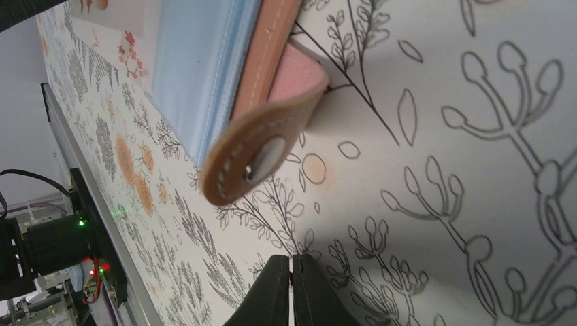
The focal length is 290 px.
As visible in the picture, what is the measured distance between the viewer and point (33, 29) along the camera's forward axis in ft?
1.48

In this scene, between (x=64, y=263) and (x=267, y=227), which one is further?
(x=64, y=263)

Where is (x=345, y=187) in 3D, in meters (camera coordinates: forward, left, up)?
(0.077, -0.015, -0.006)

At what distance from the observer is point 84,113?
12.22 inches

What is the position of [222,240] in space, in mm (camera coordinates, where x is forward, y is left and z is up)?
(137, 31, -35)

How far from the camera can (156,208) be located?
19.8cm

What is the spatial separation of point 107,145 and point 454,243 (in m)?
0.29

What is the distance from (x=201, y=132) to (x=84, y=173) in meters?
0.36

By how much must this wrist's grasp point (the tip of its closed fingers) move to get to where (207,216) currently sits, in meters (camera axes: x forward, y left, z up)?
(0.048, 0.043, 0.009)

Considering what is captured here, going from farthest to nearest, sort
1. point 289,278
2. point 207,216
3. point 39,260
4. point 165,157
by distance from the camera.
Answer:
point 39,260
point 165,157
point 207,216
point 289,278

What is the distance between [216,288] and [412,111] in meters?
0.14

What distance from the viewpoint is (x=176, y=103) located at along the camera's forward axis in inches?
4.67

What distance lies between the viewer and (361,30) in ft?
0.21

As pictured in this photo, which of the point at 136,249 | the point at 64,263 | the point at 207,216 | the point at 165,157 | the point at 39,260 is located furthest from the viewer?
the point at 64,263

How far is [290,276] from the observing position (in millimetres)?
91

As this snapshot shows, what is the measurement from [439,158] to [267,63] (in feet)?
0.16

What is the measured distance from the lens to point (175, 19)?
10.3 cm

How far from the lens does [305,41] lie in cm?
7.6

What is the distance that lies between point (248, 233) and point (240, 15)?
0.259 ft

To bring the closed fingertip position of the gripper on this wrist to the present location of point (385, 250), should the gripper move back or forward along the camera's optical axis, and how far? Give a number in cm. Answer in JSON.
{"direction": "back", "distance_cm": 2.3}

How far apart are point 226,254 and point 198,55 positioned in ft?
0.29

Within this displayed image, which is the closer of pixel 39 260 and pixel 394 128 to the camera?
pixel 394 128

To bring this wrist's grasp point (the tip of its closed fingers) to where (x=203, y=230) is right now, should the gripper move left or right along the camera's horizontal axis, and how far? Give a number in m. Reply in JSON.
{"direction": "left", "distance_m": 0.047}

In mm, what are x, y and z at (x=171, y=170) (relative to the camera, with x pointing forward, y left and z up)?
(166, 67, -3)

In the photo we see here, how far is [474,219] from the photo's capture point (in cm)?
5.6

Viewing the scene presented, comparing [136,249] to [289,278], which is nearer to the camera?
[289,278]

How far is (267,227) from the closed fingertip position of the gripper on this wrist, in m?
0.02
